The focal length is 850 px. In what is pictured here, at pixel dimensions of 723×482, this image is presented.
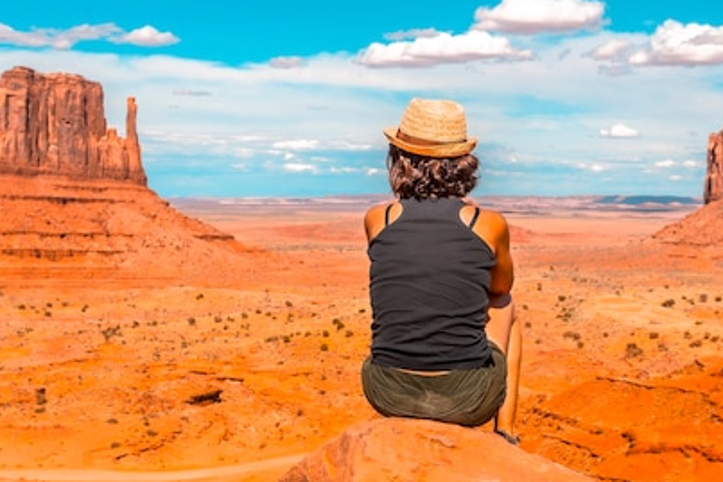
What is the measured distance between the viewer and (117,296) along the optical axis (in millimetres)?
61058

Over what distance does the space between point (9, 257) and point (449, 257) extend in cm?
7411

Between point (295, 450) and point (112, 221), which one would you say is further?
point (112, 221)

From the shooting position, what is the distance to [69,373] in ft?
101

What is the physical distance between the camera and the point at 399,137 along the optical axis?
4723 mm

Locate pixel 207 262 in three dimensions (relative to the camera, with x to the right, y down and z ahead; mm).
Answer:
(-14192, 1994, 80405)

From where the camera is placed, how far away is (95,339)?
41.4m

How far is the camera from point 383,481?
426 cm

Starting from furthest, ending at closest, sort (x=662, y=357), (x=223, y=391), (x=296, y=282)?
(x=296, y=282) → (x=662, y=357) → (x=223, y=391)

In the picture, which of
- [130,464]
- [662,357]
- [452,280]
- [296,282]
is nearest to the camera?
[452,280]

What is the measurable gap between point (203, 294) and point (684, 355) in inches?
1411

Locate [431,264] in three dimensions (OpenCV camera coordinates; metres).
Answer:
(0.37, 0.12, 4.47)

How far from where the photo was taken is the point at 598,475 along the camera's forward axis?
675 inches

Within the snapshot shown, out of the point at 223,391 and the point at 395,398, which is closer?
the point at 395,398

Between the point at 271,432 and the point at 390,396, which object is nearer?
the point at 390,396

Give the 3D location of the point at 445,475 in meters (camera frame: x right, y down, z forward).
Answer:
(0.43, 1.20, 4.32)

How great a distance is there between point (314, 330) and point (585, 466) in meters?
21.3

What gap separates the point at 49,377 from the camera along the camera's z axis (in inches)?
1182

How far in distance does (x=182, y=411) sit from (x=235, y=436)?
2.14m

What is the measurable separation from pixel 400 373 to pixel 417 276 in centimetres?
55

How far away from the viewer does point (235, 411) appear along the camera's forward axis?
2515 cm

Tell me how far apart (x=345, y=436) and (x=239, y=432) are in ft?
65.9

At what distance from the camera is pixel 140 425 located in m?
23.9
